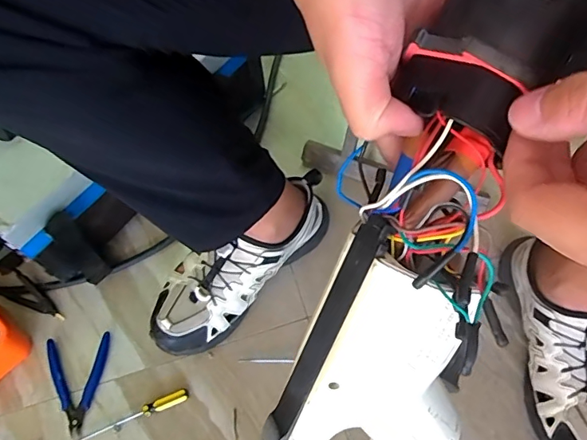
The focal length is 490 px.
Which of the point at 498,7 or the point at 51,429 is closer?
the point at 498,7

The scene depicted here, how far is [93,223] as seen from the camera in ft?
2.074

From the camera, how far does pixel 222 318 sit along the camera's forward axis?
58.9cm

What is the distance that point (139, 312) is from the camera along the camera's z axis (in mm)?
646

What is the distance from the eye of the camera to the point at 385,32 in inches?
8.01

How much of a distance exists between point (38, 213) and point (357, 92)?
0.464m

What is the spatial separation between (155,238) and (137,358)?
0.170 m

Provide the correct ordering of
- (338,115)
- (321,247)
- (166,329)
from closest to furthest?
(166,329) → (321,247) → (338,115)

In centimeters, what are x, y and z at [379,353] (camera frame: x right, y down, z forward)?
(4.3, 6.8, 24.3)

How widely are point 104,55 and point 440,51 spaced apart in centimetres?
20.0

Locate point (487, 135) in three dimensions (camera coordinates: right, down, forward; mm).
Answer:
(83, -36, 208)

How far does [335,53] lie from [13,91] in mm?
200

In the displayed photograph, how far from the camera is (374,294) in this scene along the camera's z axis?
23.3cm

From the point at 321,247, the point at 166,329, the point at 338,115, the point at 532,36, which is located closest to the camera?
the point at 532,36

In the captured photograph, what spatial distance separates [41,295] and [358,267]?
568 mm

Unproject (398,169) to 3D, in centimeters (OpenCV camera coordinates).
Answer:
(5.3, -2.5, 24.5)

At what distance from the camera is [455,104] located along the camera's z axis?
20.9 cm

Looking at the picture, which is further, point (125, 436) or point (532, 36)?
point (125, 436)

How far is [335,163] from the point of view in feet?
2.349

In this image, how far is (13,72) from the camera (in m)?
0.278

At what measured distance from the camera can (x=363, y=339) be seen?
24.1cm

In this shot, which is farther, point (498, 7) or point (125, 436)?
point (125, 436)

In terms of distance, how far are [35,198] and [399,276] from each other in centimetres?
46.4
